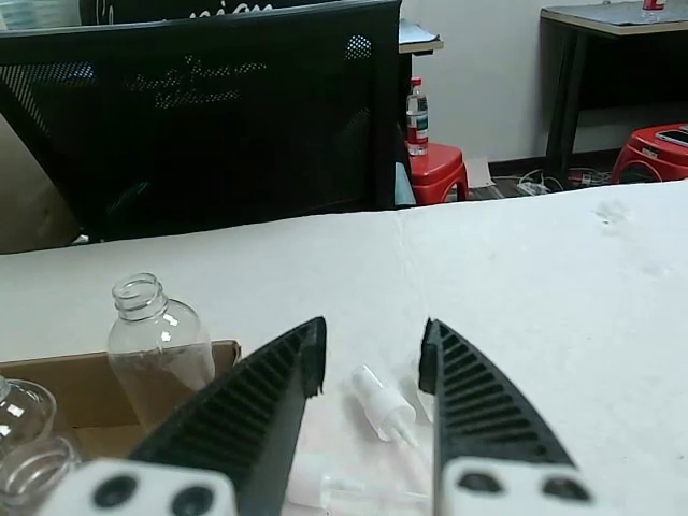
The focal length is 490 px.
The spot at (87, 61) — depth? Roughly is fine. About 485 millimetres.
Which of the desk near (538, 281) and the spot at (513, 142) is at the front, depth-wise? The desk near (538, 281).
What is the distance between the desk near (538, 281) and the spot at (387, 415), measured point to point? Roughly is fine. About 171 millimetres.
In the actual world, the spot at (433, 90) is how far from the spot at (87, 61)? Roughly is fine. About 1296 millimetres.
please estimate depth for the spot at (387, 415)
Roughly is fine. About 252 millimetres.
